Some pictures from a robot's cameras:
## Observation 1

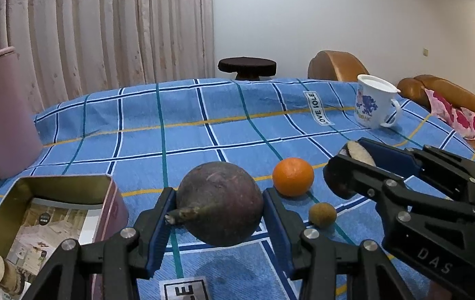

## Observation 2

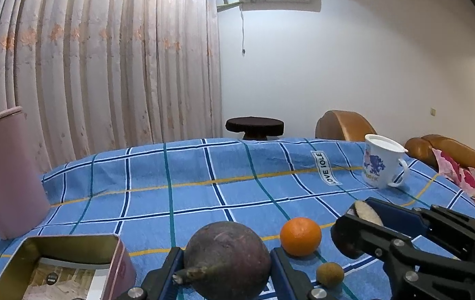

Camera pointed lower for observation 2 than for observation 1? no
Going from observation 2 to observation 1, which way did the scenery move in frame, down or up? up
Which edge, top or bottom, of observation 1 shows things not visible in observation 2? bottom
